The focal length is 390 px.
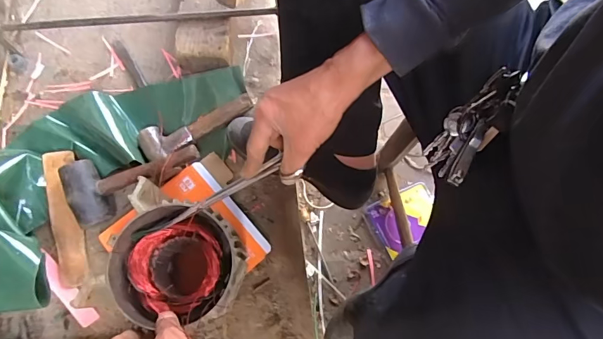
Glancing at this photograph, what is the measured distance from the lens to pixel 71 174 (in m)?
0.61

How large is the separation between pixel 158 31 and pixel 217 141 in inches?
10.28

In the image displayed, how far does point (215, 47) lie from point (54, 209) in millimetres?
378

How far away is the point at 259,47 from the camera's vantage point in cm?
76.1

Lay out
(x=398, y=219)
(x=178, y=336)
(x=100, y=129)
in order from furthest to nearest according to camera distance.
1. (x=398, y=219)
2. (x=100, y=129)
3. (x=178, y=336)

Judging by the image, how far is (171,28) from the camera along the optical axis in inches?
29.80

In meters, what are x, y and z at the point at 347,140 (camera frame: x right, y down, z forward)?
(0.067, -0.043, 0.578)

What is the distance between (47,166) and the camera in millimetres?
653

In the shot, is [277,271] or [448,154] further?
[277,271]

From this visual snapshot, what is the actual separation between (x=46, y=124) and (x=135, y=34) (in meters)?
0.24

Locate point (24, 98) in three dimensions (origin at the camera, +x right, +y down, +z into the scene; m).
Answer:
(-0.515, -0.132, 0.731)

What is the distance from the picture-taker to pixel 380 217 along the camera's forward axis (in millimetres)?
854

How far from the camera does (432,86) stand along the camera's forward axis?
466mm

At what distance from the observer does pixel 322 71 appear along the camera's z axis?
38.5cm

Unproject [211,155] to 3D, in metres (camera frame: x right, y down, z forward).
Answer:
(-0.155, -0.024, 0.676)

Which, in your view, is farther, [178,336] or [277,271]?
[277,271]

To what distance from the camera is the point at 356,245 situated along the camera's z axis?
835 millimetres

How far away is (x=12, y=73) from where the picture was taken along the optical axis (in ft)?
2.44

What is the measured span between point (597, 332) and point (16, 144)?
33.14 inches

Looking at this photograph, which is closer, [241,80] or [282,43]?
[282,43]

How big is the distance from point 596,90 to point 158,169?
56.6cm

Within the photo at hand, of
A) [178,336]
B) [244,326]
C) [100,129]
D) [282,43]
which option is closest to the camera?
[178,336]

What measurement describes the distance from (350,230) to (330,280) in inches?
4.51
